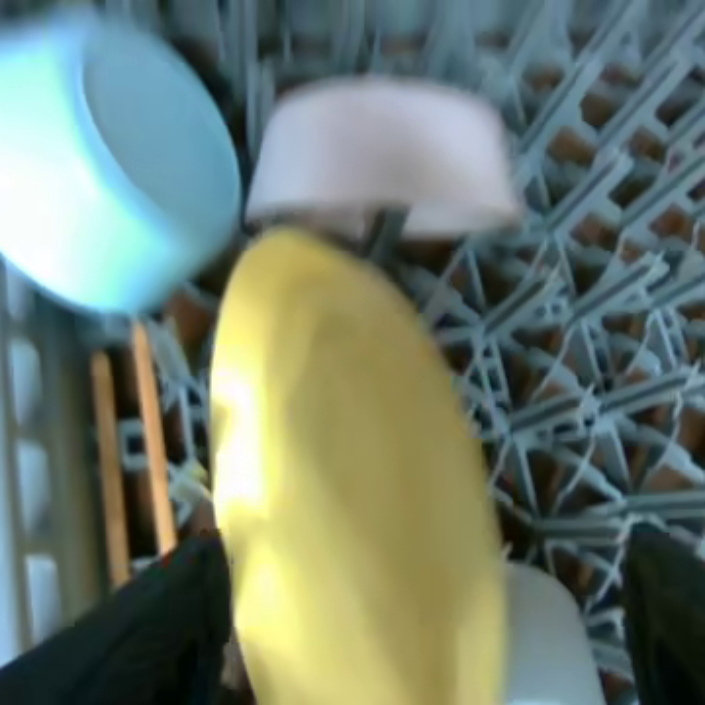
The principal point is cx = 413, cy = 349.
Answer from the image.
Identify the pale cup and give its position relative to the camera as x, y, z in cm, using the axes x forward, y left, z up.

(24.4, -5.2, -11.1)

